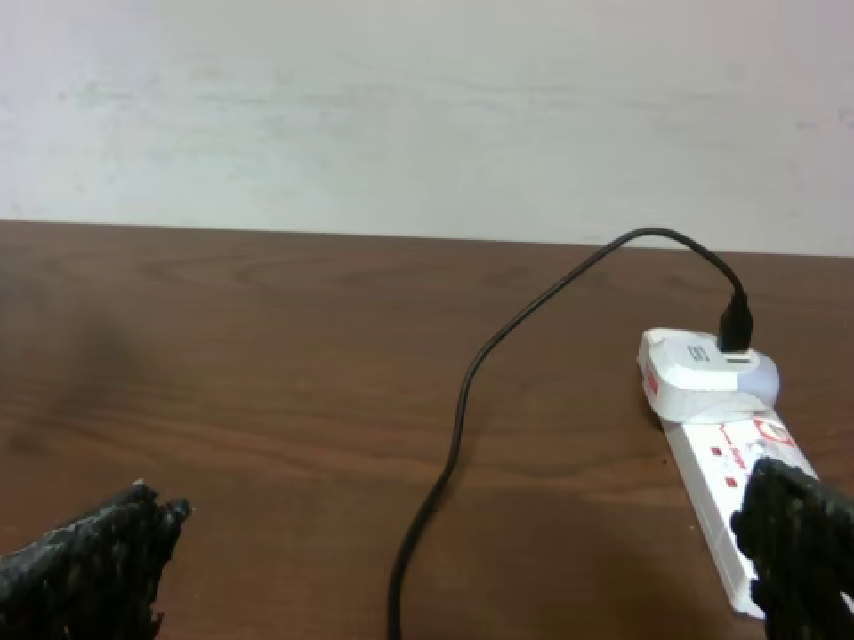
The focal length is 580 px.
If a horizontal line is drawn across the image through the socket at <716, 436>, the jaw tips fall below it.
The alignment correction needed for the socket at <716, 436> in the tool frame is 15.5 centimeters right and 12.1 centimeters down.
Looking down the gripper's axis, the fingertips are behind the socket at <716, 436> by 19.2 centimeters.
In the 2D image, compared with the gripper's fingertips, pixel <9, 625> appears lower.
